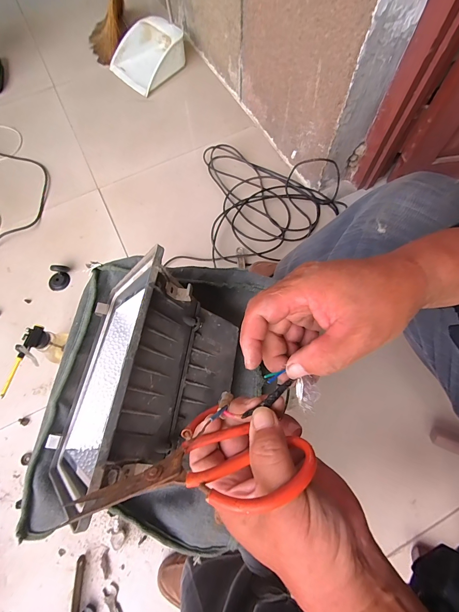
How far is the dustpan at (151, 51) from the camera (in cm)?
113.1
